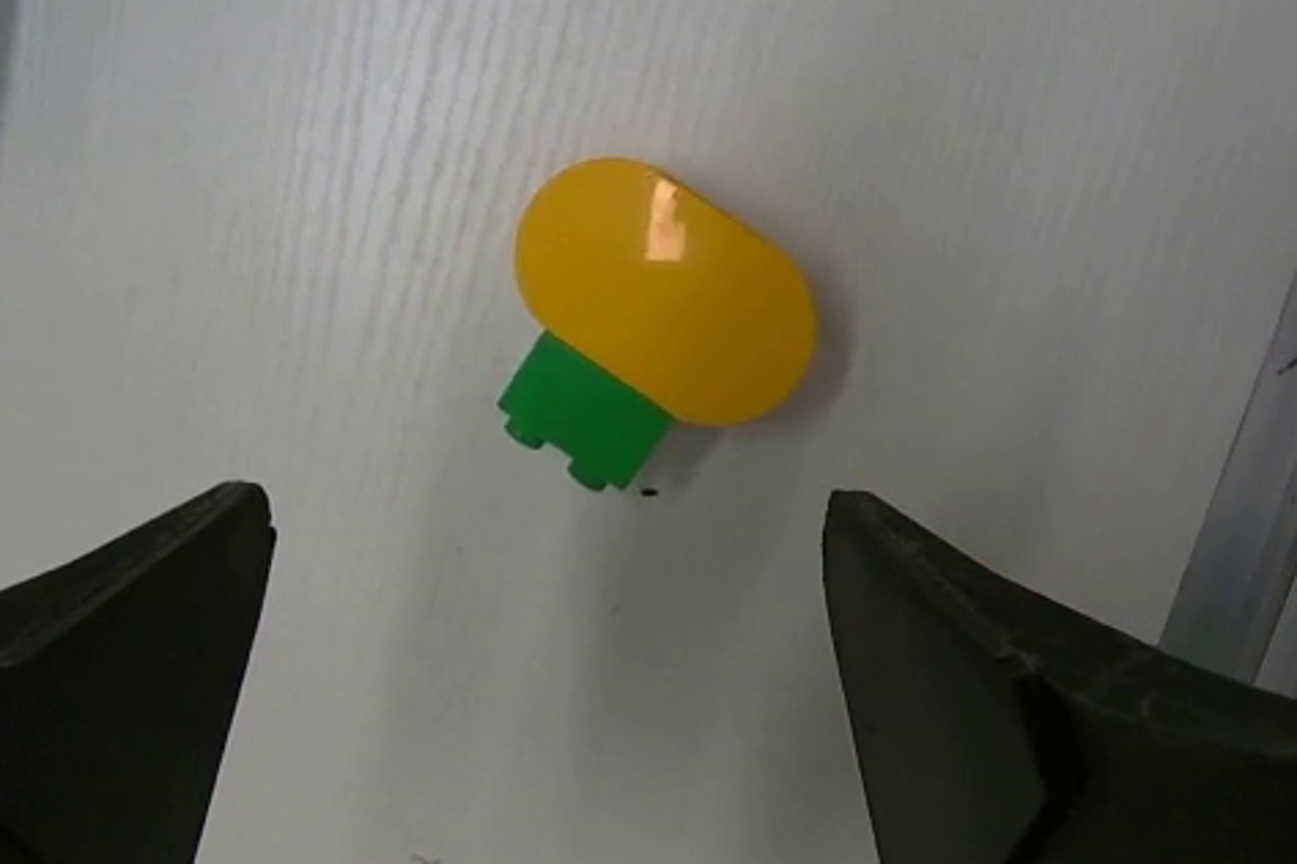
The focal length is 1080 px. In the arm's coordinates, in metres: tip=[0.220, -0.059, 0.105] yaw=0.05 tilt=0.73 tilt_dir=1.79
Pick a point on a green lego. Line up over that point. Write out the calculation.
Green lego: pixel (560, 399)
Where the gripper would land: (607, 420)
Offset right in the image ≈ -0.009 m
Offset up in the image ≈ 0.003 m
Image right, in the arm's axes = (cos(yaw), sin(yaw)) = (cos(0.05), sin(0.05)) = (0.999, 0.050)
Image up, in the arm's axes = (-sin(yaw), cos(yaw)) = (-0.050, 0.999)
Move = offset right * image right + offset up * image up = -0.009 * (0.999, 0.050) + 0.003 * (-0.050, 0.999) = (-0.009, 0.003) m
New position = tip + move = (0.220, -0.059) + (-0.009, 0.003) = (0.211, -0.056) m
Distance to move = sqrt((-0.009)^2 + 0.003^2) = 0.009 m
Lined up to begin with (within 0.02 m)? 0.009 < 0.02, so yes
